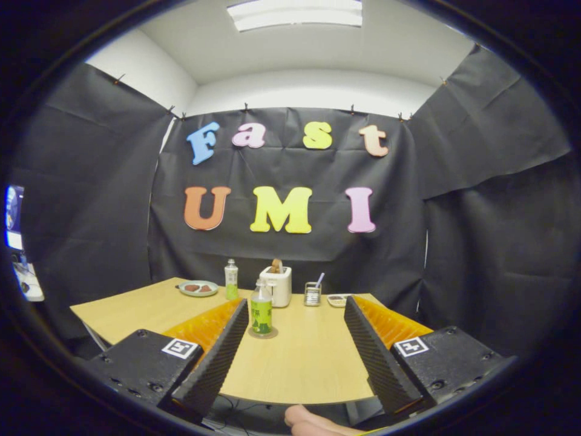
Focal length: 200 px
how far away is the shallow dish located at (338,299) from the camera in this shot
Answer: 805 millimeters
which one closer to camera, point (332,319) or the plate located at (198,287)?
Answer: point (332,319)
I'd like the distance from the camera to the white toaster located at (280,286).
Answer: 742 millimeters
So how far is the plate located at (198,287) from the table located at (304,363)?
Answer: 698 millimeters
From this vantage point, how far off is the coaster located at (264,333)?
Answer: 481 millimeters
